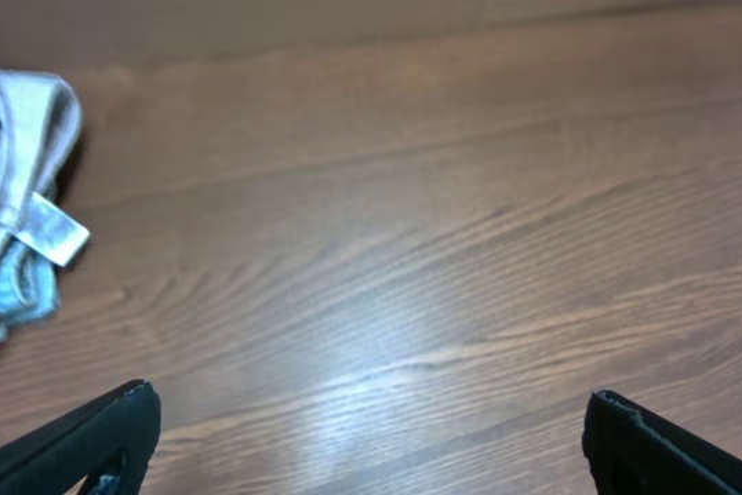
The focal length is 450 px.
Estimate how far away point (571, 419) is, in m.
0.391
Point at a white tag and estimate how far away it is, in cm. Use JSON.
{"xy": [53, 233], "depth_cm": 35.0}
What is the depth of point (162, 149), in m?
0.439
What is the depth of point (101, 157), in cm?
42.5
